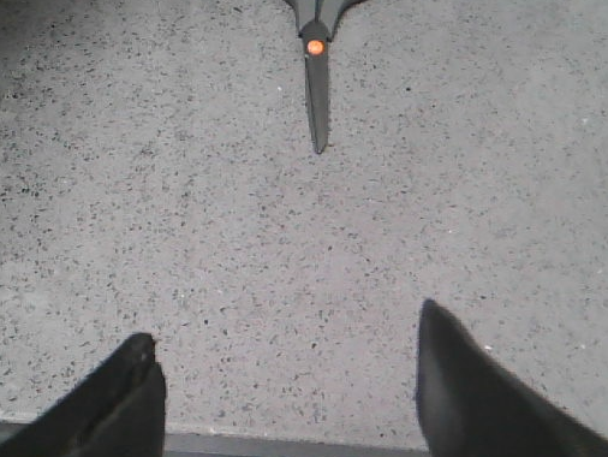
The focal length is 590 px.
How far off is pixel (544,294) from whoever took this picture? I'd say 31.3cm.
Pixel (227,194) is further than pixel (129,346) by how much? Depth difference is 21.0cm.
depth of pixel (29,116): About 32.0cm from the camera.
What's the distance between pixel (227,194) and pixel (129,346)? The distance is about 21.4cm.
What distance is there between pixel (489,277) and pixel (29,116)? Somewhere around 26.2cm.
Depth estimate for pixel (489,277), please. 31.3cm.
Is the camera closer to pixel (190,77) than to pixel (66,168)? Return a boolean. False
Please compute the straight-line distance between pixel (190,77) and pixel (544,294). Around 23.3cm.
